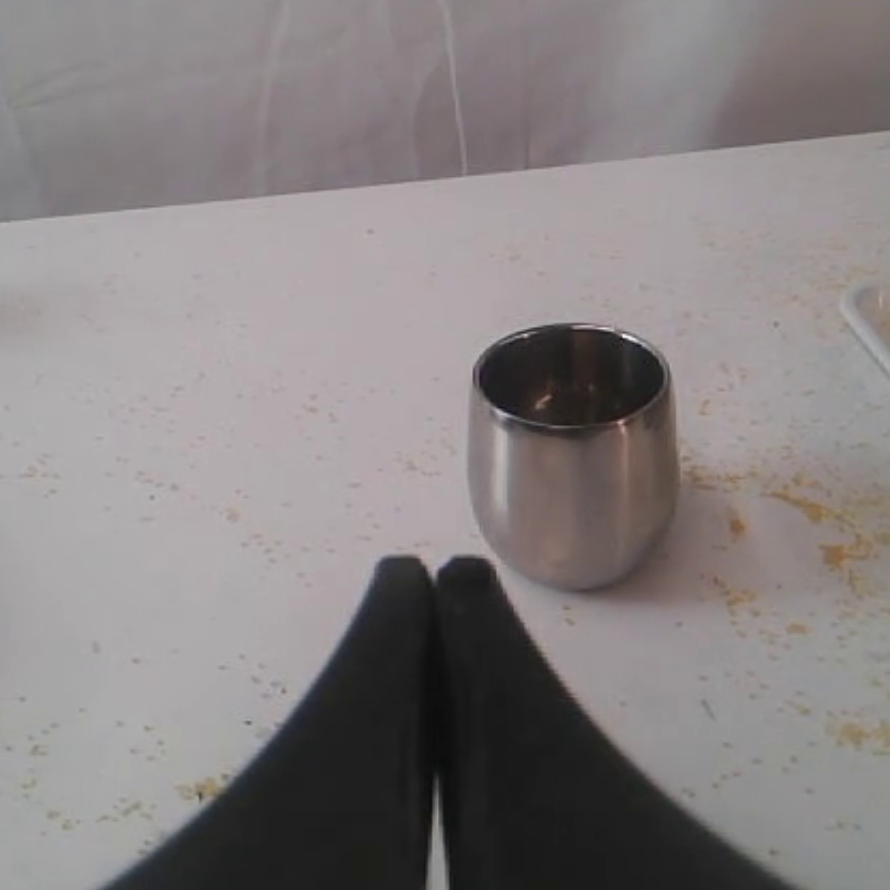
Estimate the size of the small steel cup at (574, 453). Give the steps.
True span ≈ 9.3 cm
Edge pixels: (574, 326), (574, 589)
Span in pixels = 589 − 326 = 263 px
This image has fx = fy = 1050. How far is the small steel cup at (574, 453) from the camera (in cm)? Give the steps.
Distance = focal length × true span / span in pixels = 1050 × 9.3 / 263 = 37.1 cm
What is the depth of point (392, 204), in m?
0.703
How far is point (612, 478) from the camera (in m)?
0.339
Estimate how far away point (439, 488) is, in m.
0.424
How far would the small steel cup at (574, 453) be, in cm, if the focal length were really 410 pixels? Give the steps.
Distance = focal length × true span / span in pixels = 410 × 9.3 / 263 = 14.5 cm
